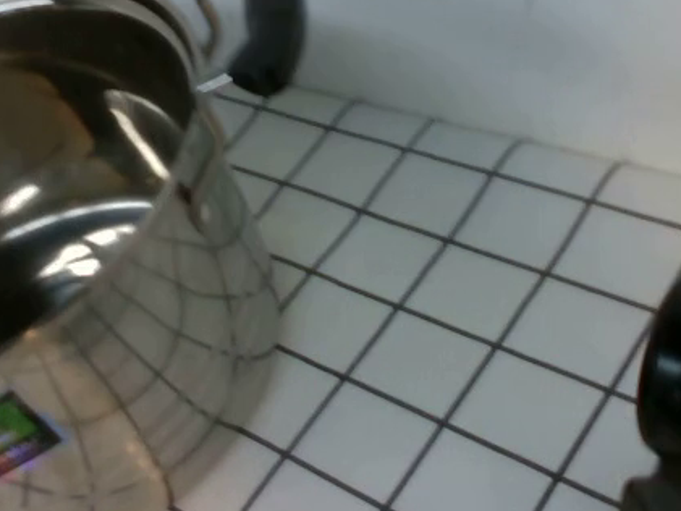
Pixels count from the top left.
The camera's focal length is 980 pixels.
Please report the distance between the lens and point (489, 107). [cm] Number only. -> 46.2
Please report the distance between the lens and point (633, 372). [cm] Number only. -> 37.1
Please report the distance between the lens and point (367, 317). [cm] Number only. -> 42.0
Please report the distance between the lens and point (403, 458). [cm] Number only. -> 37.2
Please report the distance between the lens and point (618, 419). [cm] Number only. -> 36.1
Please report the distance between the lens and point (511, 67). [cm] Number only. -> 43.4
